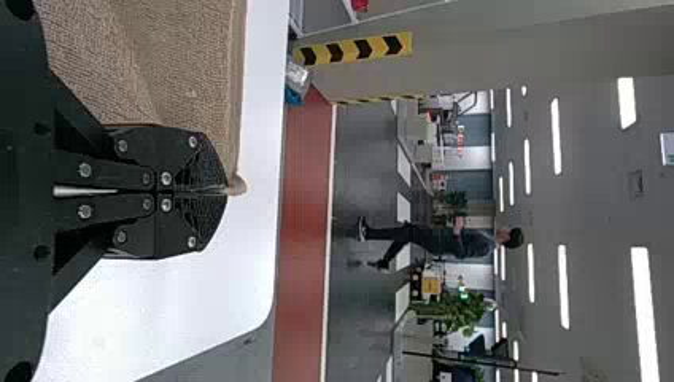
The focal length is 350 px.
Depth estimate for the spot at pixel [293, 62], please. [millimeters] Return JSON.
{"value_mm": 2132}
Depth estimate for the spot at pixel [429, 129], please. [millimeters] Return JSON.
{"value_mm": 7929}
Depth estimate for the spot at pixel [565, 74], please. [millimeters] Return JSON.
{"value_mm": 2326}
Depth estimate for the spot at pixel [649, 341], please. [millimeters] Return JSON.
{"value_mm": 3003}
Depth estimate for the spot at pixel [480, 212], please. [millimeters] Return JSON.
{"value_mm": 13968}
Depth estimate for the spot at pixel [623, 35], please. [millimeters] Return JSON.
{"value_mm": 1905}
